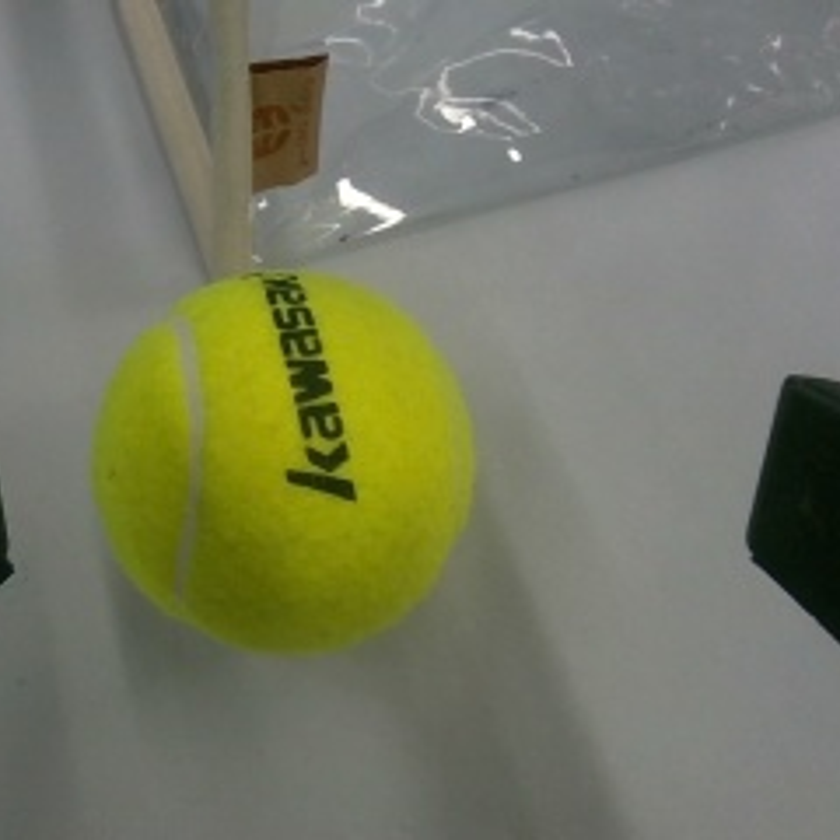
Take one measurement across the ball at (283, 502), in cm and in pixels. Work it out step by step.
Physical size: about 5.9 cm
Endpoints: (283, 274), (283, 652)
Apparent size = 652 - 274 = 378 px
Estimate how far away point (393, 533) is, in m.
0.11
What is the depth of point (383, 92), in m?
0.21
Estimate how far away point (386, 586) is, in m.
0.11
